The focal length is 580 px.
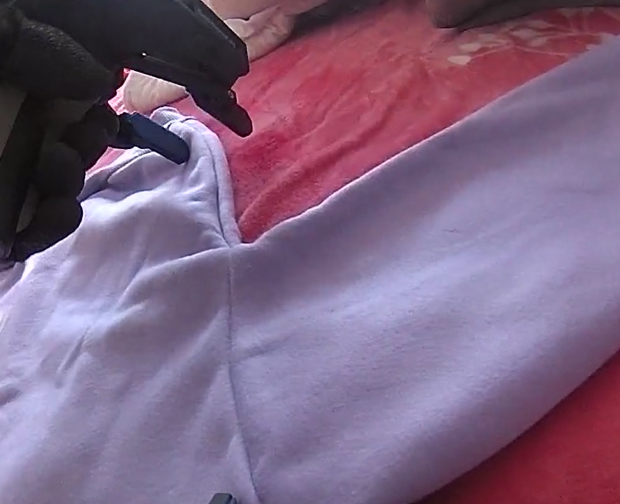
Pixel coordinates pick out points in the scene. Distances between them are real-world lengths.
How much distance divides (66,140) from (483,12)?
0.267 metres

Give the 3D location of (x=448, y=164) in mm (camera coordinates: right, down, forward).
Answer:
(55, -36, 231)

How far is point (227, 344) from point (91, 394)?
0.077 metres

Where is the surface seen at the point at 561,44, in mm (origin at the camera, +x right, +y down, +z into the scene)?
(134, -118, 287)

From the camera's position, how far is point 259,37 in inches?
20.45

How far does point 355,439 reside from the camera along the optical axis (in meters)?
0.143

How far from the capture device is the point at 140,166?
15.74 inches

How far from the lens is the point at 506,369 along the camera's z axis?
14.4 centimetres

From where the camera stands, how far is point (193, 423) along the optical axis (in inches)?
7.43

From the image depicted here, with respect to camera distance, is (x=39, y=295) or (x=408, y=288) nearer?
(x=408, y=288)

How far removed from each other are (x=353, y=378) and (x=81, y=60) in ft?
0.512

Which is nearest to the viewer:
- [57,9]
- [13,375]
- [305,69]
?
[57,9]

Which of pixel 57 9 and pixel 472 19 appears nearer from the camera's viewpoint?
pixel 57 9

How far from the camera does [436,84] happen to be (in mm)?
312

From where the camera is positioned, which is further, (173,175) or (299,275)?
(173,175)

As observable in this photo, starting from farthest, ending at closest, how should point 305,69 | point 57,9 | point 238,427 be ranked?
point 305,69 > point 57,9 > point 238,427

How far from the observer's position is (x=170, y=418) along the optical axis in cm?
20.1

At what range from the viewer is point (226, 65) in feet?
0.931

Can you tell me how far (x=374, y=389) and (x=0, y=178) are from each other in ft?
0.464

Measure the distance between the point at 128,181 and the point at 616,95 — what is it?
314 mm

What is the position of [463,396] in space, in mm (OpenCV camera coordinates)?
(39, 36, 143)

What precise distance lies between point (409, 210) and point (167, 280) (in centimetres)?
10.9

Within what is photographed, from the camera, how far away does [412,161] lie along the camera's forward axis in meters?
0.237
